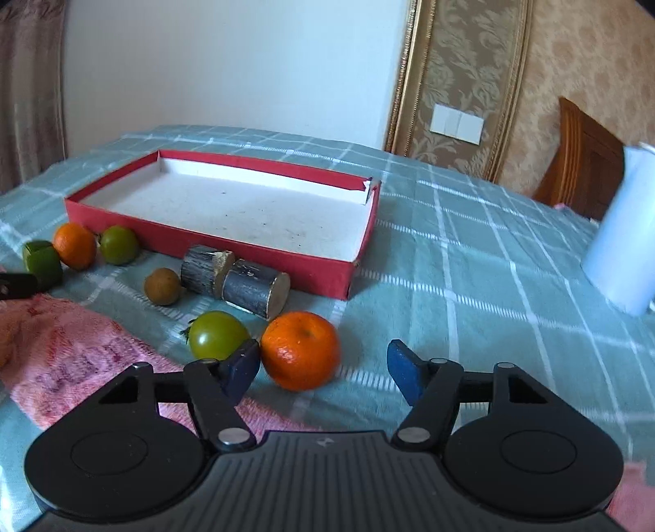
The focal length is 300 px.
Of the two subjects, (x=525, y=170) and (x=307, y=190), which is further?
(x=525, y=170)

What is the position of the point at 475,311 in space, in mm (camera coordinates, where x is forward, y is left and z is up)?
(235, -128, -33)

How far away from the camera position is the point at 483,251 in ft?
1.07

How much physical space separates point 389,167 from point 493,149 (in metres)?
0.54

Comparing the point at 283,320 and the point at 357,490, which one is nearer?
the point at 357,490

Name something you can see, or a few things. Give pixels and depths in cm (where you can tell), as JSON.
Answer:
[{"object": "small brown fruit", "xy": [162, 287], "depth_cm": 18.4}, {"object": "empty red tray", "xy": [225, 211], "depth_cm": 30.7}, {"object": "white kettle", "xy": [622, 242]}, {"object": "pink towel", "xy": [70, 360], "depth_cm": 12.1}]

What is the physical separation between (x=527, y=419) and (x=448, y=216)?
375 mm

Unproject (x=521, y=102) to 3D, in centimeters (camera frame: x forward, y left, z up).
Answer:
(75.6, -66.3, 57.5)

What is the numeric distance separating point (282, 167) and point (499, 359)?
31.5 centimetres

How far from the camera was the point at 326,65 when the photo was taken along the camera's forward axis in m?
0.76

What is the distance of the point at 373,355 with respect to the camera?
0.609 feet

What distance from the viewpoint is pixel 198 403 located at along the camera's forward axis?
6.6 cm

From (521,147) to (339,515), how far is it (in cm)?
116.9

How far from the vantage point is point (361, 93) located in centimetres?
81.1

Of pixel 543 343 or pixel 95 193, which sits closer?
pixel 543 343

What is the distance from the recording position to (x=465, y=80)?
697 mm

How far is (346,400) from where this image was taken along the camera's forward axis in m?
0.16

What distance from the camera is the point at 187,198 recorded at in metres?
0.32
